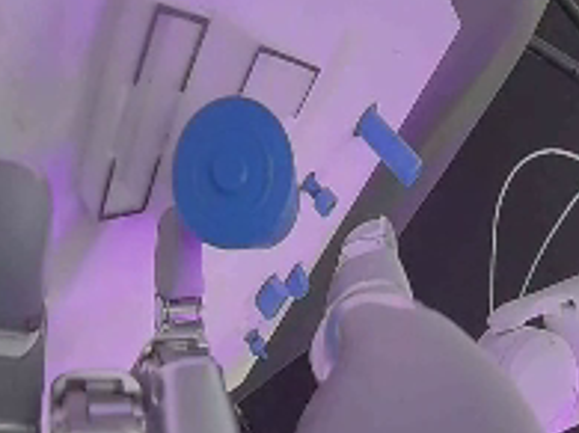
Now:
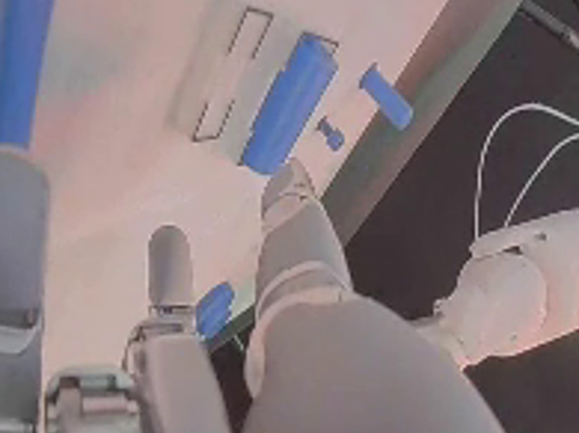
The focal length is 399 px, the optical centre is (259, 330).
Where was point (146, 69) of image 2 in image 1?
[8, 118]
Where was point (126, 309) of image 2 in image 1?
hidden
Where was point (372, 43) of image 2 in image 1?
[371, 77]
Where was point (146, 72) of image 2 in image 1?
[10, 122]
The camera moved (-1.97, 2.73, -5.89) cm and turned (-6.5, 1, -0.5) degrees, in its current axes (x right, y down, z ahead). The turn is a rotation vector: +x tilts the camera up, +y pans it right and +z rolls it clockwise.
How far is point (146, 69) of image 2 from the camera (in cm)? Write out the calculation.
Match in image 1: (8, 118)
Lens distortion: too large to triangulate
Estimated depth ≈ 13.2 cm
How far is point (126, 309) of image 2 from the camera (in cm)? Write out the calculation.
Match in image 1: hidden, so can't triangulate
Estimated depth ≈ 25.9 cm
